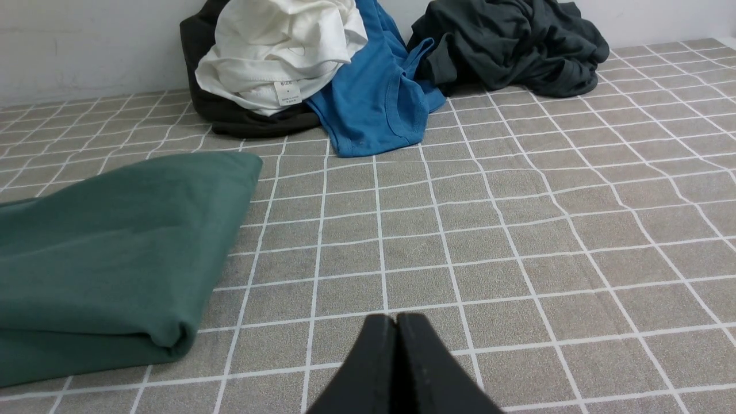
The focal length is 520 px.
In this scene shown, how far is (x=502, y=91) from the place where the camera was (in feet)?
2.054

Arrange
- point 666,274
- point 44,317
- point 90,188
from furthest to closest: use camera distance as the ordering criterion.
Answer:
point 90,188 → point 666,274 → point 44,317

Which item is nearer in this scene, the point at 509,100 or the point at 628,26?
the point at 509,100

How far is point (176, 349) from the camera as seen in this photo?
315mm

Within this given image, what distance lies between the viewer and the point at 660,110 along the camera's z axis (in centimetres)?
54.8

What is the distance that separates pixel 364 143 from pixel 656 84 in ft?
1.165

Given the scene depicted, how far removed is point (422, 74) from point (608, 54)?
23.3cm

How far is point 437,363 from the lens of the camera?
0.298 feet

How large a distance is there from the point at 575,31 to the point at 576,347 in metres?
0.452

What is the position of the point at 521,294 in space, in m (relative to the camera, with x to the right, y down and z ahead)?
(0.093, 0.051, 0.343)

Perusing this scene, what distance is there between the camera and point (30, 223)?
0.391 metres

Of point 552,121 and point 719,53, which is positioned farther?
point 719,53

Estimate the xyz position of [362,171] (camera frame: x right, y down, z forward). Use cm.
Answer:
(-1.6, -4.3, 49.8)

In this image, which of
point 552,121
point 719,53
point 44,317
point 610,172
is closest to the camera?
point 44,317

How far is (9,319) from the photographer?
302 millimetres

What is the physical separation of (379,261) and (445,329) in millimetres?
83

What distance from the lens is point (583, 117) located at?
0.552m

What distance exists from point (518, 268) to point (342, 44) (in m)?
0.329

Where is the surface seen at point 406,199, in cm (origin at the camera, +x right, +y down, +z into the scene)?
(2.3, -1.5, 45.0)

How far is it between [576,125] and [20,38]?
0.734 m

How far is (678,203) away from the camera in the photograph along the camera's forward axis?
16.19 inches

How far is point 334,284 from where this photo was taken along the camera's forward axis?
1.200 ft

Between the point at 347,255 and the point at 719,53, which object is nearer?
the point at 347,255
